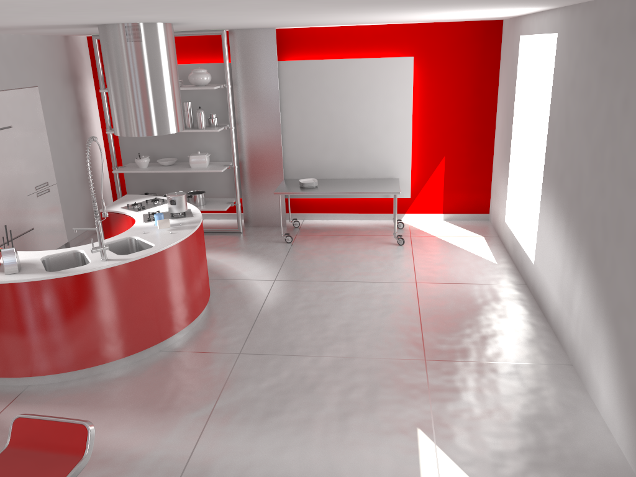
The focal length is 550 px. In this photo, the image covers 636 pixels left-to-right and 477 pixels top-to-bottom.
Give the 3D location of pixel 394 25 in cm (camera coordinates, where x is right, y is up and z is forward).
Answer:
(97, 270, 699)

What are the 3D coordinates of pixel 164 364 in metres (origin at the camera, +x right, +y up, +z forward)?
(-1.23, -1.01, 4.41)

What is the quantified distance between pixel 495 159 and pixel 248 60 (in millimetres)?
3443

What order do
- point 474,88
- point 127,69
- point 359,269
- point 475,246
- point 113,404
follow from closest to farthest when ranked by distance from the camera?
point 113,404, point 127,69, point 359,269, point 475,246, point 474,88

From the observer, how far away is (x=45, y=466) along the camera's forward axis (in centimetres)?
230

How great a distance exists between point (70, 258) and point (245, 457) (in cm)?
221

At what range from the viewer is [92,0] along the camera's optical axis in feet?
8.60

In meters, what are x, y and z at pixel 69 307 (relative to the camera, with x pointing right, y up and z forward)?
(-1.82, -0.51, 4.03)

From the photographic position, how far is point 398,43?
23.1 ft

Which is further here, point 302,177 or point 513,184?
point 302,177

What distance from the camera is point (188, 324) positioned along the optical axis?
15.8 feet

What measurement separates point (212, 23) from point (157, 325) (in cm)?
283

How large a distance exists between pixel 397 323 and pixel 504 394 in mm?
1254

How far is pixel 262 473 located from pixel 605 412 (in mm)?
2230

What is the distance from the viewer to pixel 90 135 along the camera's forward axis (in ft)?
25.0

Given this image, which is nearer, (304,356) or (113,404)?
(113,404)

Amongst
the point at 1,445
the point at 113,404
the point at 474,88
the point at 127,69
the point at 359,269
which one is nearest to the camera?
the point at 1,445

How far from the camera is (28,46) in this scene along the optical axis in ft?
20.7

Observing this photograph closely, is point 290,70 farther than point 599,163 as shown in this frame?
Yes

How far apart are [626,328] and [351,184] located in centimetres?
420

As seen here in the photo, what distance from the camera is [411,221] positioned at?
7738 millimetres

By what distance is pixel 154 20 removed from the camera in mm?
4434

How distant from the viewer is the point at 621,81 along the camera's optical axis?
3.36 meters
